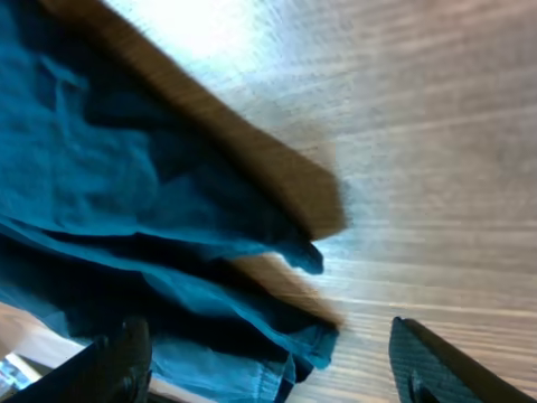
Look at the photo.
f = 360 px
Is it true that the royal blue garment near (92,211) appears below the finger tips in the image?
No.
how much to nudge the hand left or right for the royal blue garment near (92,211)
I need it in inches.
From here, 3.2 inches to the left.
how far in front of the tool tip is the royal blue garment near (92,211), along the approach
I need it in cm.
The royal blue garment near (92,211): 6.8 centimetres.
